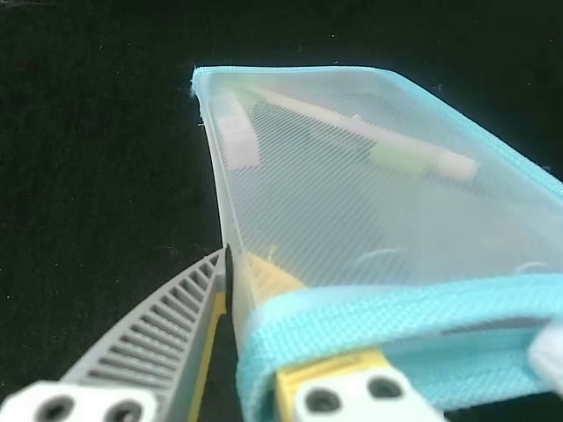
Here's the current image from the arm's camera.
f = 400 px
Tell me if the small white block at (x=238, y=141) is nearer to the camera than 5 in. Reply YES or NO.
NO
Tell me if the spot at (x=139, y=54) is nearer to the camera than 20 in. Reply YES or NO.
YES
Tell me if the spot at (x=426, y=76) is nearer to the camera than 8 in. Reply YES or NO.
NO
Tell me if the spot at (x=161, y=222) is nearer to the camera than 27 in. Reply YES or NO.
YES
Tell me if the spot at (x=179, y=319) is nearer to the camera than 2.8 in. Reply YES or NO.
NO
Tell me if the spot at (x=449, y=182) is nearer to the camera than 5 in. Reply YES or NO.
NO
